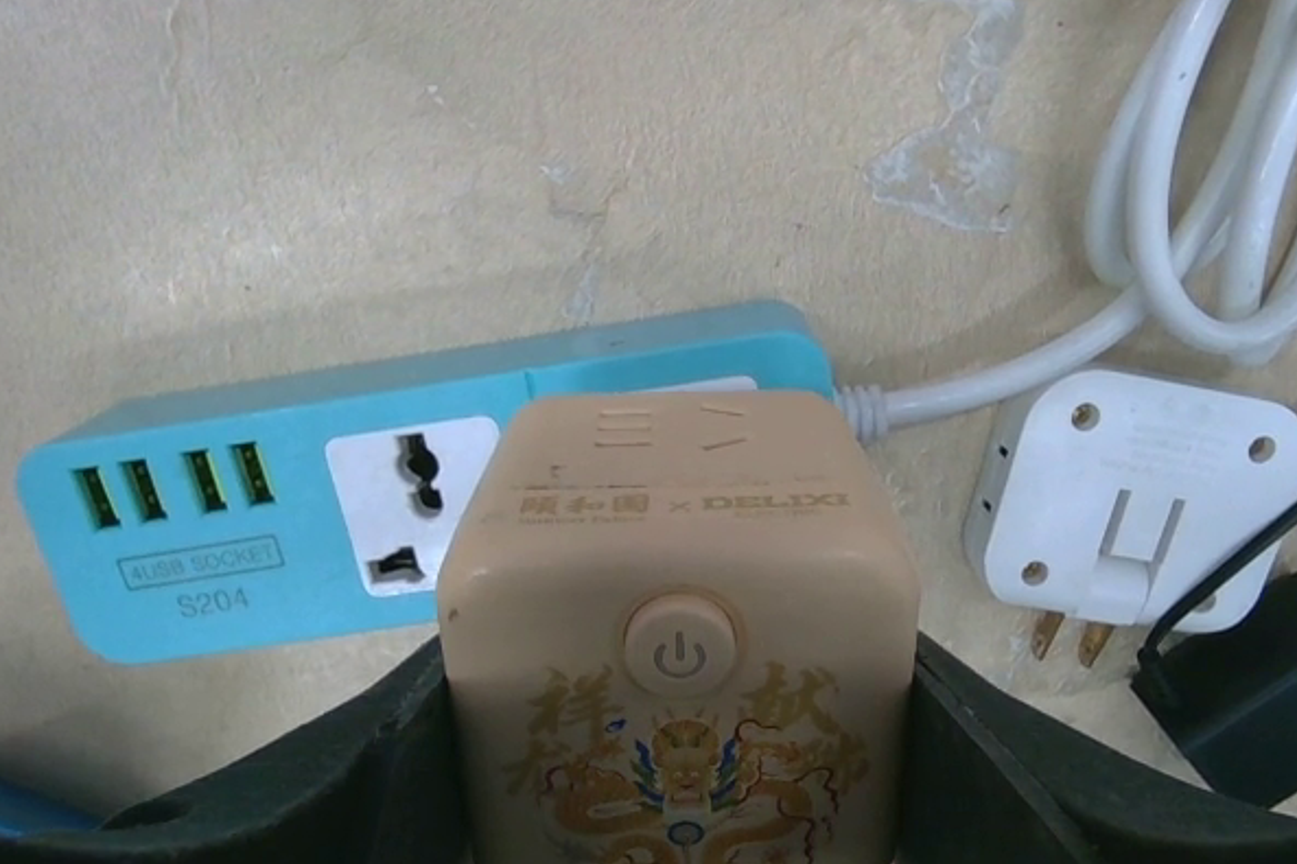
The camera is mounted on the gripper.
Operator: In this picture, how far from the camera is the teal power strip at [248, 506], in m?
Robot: It's about 0.183 metres away.
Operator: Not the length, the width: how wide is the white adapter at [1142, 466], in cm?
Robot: I'd put it at 6.1 centimetres.
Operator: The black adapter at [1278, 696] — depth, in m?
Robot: Estimated at 0.207 metres.
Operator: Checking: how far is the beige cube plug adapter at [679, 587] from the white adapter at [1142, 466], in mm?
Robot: Estimated: 135 millimetres.
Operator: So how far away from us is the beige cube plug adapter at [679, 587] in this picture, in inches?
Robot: Close to 4.2 inches.
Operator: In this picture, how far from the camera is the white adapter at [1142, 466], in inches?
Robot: 7.9 inches or so.
